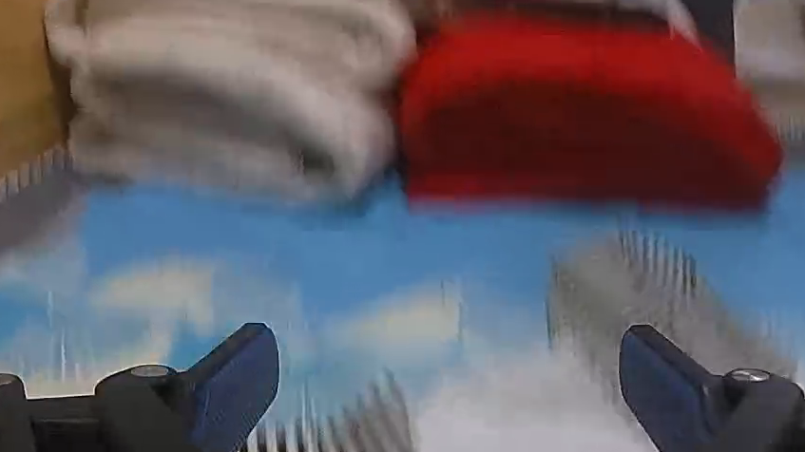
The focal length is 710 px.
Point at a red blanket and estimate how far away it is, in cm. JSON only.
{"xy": [508, 103], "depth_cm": 99.7}
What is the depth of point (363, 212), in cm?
102.0
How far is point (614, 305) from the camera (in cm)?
75.3
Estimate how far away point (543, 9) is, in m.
1.08
